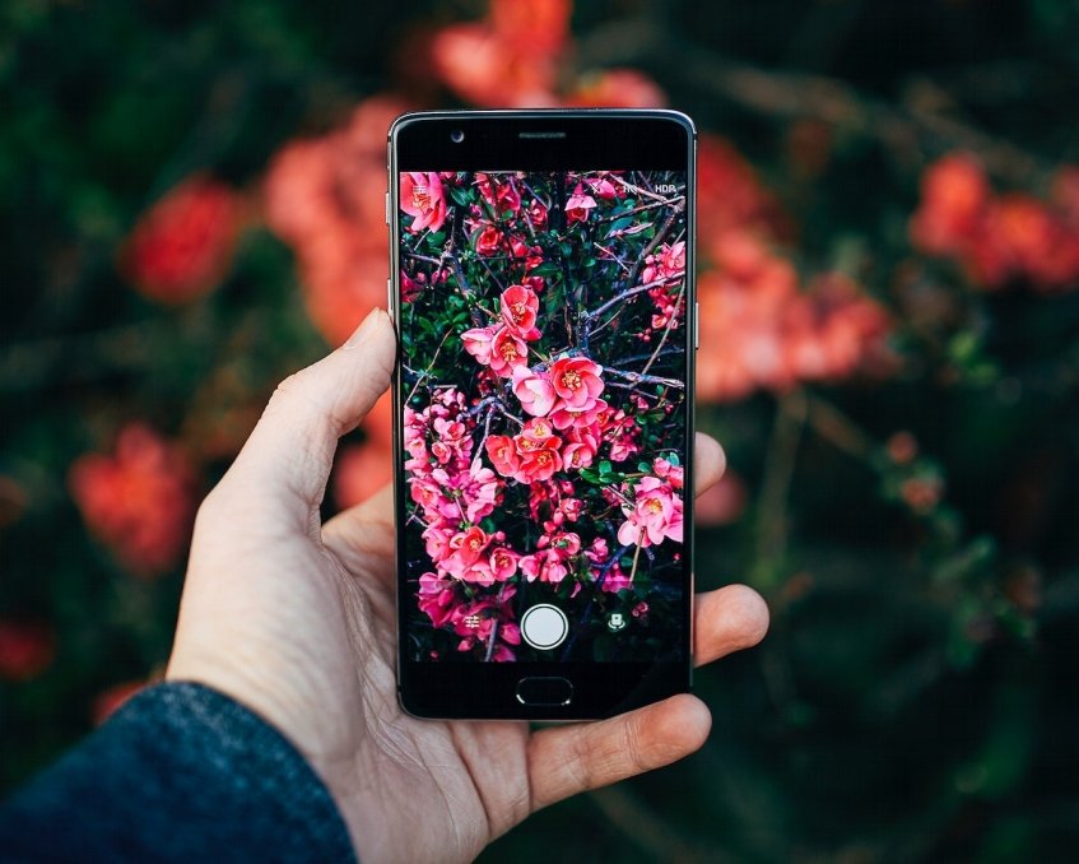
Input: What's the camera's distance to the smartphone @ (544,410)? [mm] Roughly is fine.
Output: Approximately 361mm.
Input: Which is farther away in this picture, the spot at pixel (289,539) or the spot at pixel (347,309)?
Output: The spot at pixel (347,309).
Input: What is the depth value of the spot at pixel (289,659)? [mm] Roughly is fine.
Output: Approximately 329mm.
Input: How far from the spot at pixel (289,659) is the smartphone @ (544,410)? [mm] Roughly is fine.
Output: Approximately 88mm.
